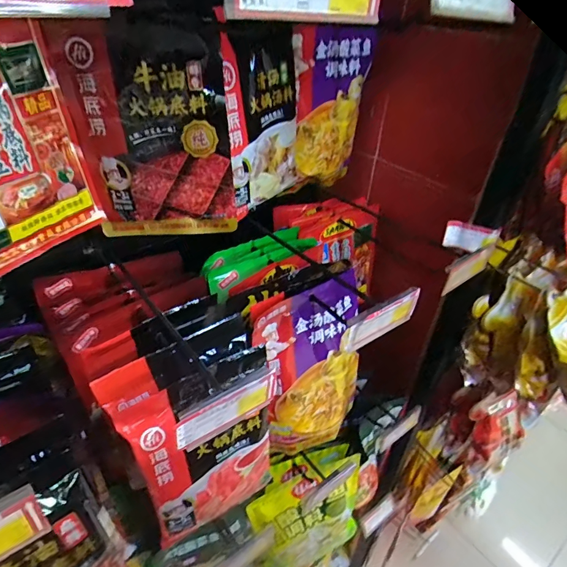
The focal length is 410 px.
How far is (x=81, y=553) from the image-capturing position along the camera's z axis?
35.0 cm

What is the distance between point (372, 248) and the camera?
2.381 feet

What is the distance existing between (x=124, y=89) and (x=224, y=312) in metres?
0.268

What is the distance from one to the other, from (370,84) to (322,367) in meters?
0.492

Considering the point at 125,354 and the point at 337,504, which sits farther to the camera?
the point at 337,504

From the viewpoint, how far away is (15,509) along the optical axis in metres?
0.245

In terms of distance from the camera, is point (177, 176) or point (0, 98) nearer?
point (0, 98)

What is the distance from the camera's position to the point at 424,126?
0.681 meters

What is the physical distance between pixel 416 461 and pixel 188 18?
974mm

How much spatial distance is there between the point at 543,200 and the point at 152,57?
1.554 ft

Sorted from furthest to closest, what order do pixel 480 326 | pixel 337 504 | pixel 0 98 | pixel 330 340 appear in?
pixel 337 504
pixel 480 326
pixel 330 340
pixel 0 98

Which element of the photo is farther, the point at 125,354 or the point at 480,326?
the point at 480,326

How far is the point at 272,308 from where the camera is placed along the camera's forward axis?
1.668 feet

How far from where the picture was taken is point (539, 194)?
1.628 feet

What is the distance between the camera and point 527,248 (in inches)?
25.63

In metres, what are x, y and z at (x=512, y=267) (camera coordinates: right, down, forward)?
(0.390, -0.028, 0.692)

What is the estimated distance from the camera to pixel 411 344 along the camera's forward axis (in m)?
0.762

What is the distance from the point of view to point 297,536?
699 mm

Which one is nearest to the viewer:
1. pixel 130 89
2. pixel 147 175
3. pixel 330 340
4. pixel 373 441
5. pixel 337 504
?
pixel 130 89

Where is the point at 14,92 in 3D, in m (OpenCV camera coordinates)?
(-0.235, -0.166, 0.355)

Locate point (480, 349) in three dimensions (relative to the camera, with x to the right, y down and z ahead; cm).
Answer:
(31.9, 10.8, 65.8)

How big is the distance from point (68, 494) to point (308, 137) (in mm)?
528

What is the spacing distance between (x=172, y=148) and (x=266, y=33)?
0.175 meters
